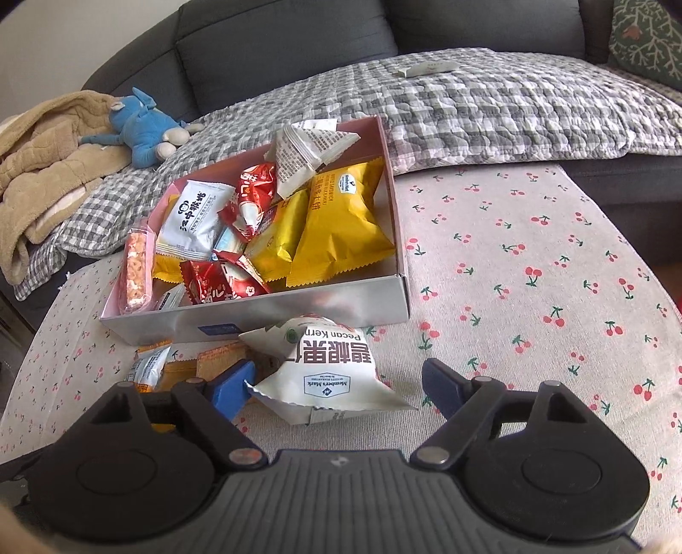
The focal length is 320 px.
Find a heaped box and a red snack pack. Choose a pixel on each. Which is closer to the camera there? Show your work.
Heaped box: pixel (365, 297), depth: about 17.0 cm
Red snack pack: pixel (256, 181), depth: about 23.9 cm
Compare the depths: 17.0 < 23.9
Closer: heaped box
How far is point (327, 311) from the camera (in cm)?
17.9
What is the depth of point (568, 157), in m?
0.25
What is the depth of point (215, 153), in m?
0.38
